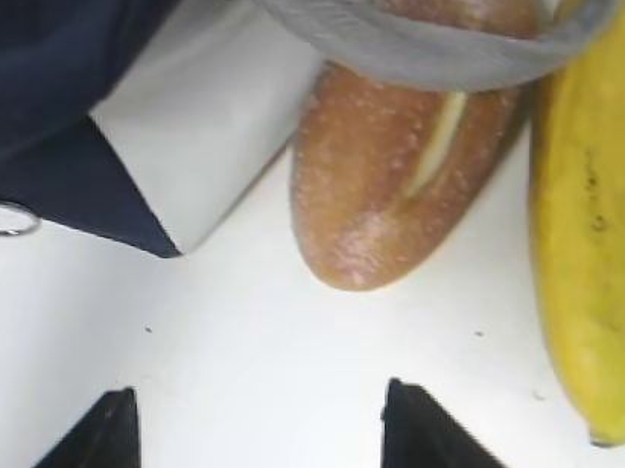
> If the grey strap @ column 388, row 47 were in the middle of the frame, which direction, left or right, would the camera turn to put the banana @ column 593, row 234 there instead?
right
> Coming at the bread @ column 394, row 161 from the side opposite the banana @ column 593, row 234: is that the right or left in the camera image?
left
